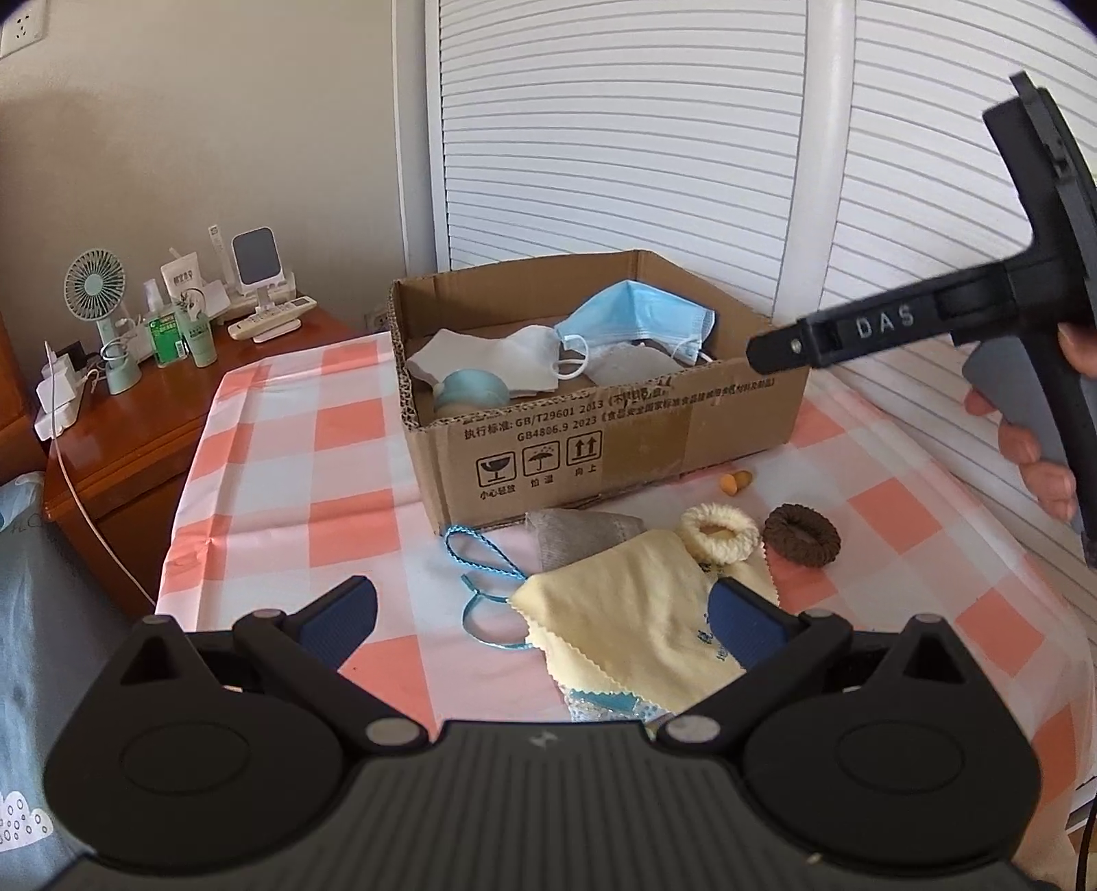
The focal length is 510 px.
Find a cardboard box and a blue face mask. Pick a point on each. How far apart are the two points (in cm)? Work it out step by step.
Cardboard box: at (581, 443), depth ≈ 27.0 cm
Blue face mask: at (630, 310), depth ≈ 41.5 cm
Offset across the image ≈ 12.9 cm
Depth offset = 41.5 − 27.0 = 14.5 cm
Total distance = √(offset across the image² + depth offset²) = √(12.9² + 14.5²) = 19.4 cm
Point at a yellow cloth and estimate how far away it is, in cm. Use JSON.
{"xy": [615, 620], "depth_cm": 20.8}
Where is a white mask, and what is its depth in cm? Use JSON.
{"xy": [523, 360], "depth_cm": 38.5}
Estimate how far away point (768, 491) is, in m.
0.310
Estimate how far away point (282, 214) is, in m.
0.782
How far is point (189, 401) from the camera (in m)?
0.508
